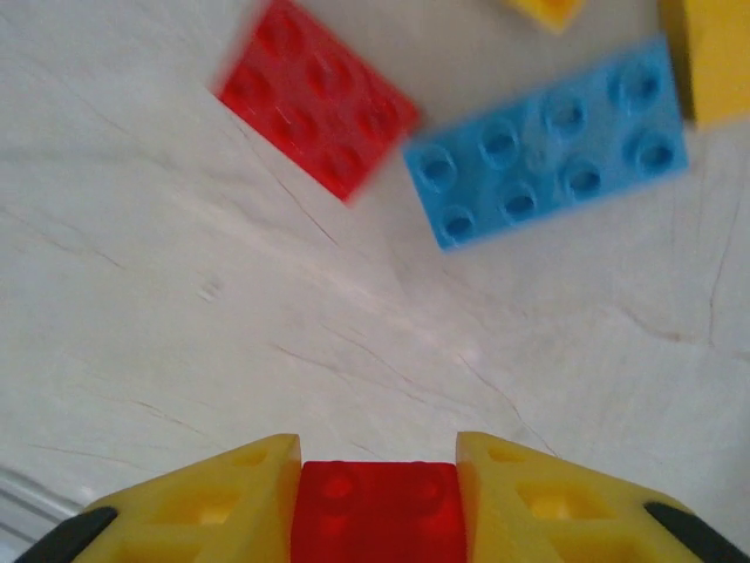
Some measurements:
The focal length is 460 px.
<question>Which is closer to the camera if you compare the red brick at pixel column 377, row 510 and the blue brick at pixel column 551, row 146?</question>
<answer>It looks like the red brick is nearer.</answer>
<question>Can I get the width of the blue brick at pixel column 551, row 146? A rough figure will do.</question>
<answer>Maybe 3 cm.</answer>
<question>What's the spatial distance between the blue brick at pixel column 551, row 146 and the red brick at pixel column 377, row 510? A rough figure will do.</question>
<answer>approx 9 cm</answer>
